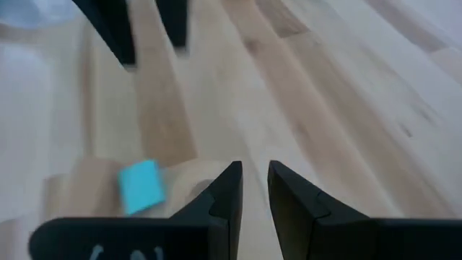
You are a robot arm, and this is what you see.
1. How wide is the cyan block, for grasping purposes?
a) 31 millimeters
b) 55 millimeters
a)
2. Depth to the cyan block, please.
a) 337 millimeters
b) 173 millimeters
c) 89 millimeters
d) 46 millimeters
b)
